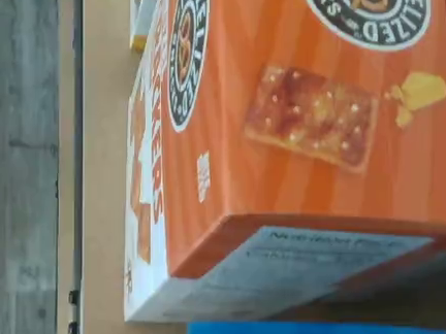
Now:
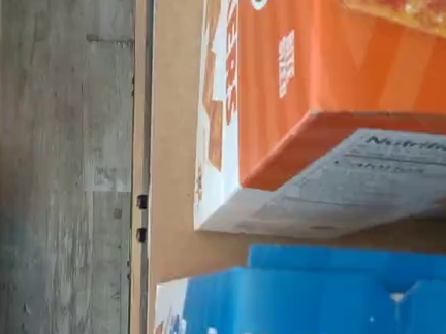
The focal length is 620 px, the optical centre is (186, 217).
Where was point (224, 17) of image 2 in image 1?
[149, 134]
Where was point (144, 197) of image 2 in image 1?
[75, 292]
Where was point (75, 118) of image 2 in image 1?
out of view
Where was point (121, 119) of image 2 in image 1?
[44, 219]
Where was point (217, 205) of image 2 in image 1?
[147, 296]
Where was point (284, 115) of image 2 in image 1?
[203, 216]
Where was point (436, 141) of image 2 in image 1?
[322, 235]
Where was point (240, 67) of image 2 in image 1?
[164, 176]
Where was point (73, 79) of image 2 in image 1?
out of view
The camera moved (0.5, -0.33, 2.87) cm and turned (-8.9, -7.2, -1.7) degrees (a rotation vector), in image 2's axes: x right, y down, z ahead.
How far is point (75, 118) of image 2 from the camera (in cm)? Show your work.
In image 1: out of view, so can't triangulate
Depth by eye ≈ 105.2 cm
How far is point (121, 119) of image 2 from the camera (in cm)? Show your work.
In image 1: (44, 219)
Lens distortion: small
Without the rotation = (44, 219) rotated by (8.9, 7.2, 1.7) degrees = (124, 120)
Shift in x = 124 − 121 = 3 px, too small to triangulate
Depth by eye ≈ 105.9 cm
